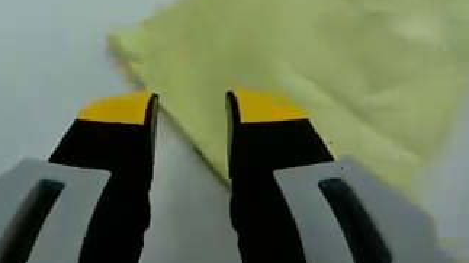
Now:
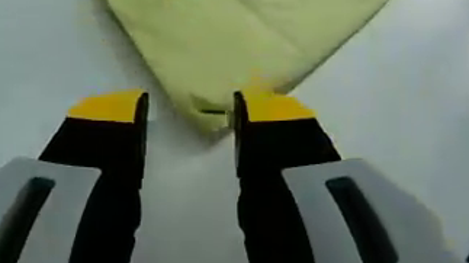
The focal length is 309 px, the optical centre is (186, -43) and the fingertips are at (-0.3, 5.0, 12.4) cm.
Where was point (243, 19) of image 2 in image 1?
[355, 132]
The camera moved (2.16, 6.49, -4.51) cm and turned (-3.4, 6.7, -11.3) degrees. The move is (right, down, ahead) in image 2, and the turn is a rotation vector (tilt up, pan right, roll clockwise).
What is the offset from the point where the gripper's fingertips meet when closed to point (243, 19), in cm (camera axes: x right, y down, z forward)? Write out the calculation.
In image 1: (355, 132)
Lens distortion: too large to triangulate
Estimated depth ≈ 18.6 cm
Right of the camera ≈ 3.5 cm
Down from the camera ≈ 3.9 cm
Offset = (right, down, depth) − fingertips = (3.5, 3.9, 18.6) − (-0.3, 5.0, 12.4) = (3.8, -1.1, 6.2) cm
Would the fingertips close on that exact spot? no
